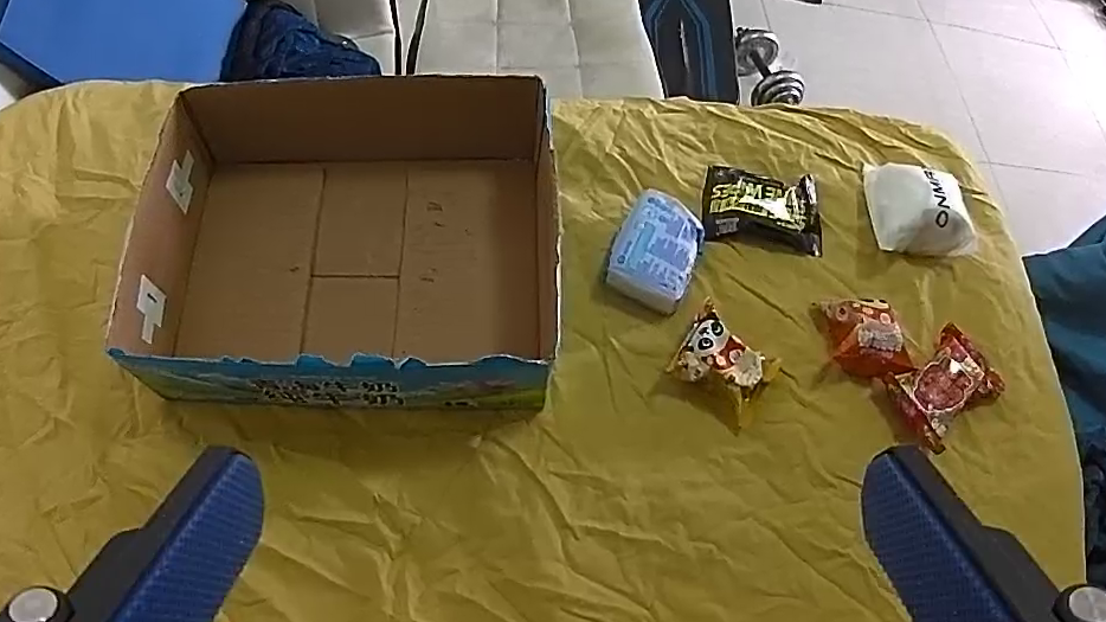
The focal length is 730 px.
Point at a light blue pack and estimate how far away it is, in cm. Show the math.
Pixel: (654, 249)
Opposite edges: (618, 230), (694, 271)
Span in pixels = √((694 − 618)² + (271 − 230)²) = 86 px
Real span ≈ 7.5 cm
Distance = focal length × real span / span in pixels = 730 × 7.5 / 86 = 63.7 cm
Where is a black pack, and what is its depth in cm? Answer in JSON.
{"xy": [760, 207], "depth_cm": 67.3}
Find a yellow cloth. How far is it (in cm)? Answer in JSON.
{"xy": [509, 570], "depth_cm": 49.5}
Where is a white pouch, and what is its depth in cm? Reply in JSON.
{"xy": [918, 207], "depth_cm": 63.0}
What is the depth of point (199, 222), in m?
0.62
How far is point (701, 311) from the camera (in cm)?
60.5
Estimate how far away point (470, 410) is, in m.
0.56
